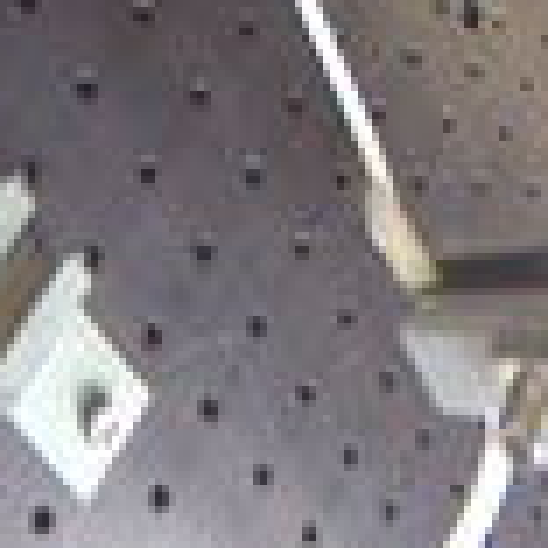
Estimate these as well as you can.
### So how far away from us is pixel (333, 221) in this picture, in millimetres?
240 millimetres from the camera.

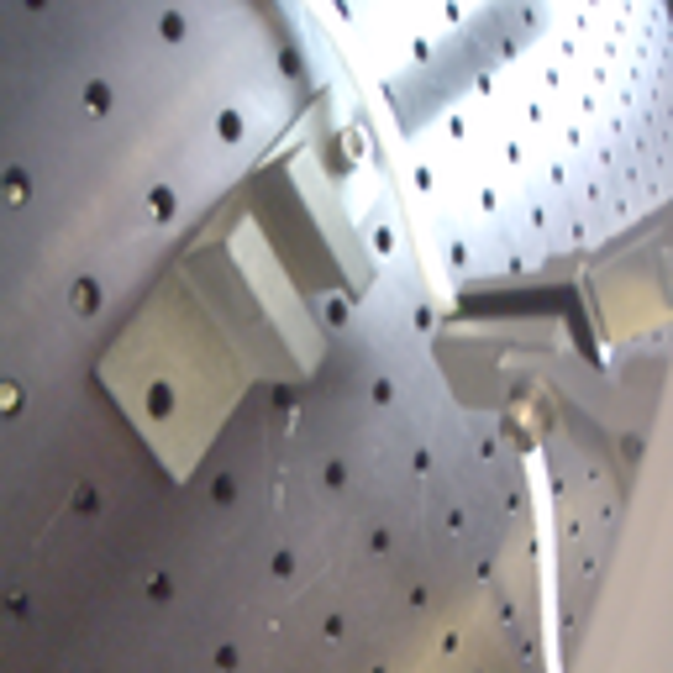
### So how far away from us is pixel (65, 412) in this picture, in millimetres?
111 millimetres from the camera.

